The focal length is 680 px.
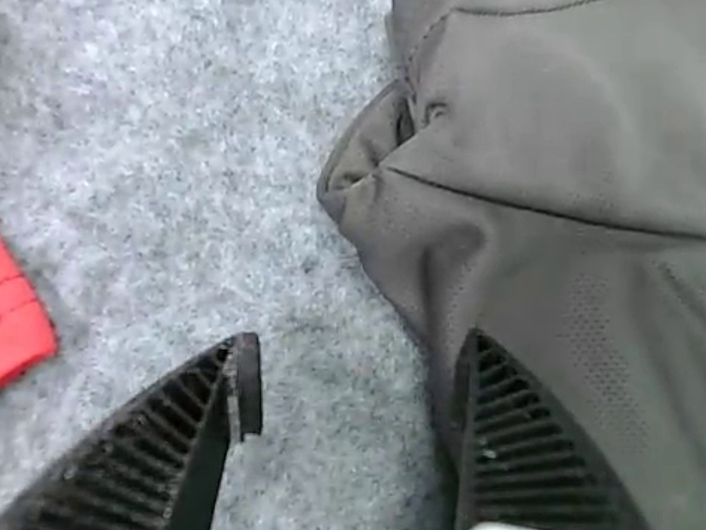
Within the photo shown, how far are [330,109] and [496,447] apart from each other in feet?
0.290

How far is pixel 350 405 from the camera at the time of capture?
155 mm

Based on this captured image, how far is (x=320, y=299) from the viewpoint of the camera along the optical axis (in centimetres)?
15.4

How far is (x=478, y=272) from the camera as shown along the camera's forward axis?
147 millimetres

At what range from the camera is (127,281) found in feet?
0.475

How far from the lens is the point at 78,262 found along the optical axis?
14.3 centimetres

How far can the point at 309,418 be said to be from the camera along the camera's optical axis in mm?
153

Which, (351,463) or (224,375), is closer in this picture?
(224,375)

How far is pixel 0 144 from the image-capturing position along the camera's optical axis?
139 mm

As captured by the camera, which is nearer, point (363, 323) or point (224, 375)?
point (224, 375)

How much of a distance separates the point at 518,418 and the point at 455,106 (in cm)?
7.0

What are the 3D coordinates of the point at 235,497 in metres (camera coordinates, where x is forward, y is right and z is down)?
(0.149, -0.026, 0.051)

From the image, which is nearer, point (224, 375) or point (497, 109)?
point (224, 375)

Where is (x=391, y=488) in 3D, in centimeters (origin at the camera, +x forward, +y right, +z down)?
(15.6, 0.8, 5.0)

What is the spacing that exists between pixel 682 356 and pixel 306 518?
0.296ft

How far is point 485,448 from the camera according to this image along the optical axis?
99 mm

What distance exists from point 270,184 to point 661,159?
0.284 feet

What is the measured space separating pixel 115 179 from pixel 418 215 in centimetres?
6.6

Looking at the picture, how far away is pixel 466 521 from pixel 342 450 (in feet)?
0.231

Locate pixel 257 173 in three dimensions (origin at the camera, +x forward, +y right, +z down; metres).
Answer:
(0.153, -0.022, -0.021)

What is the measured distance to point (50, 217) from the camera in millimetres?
141
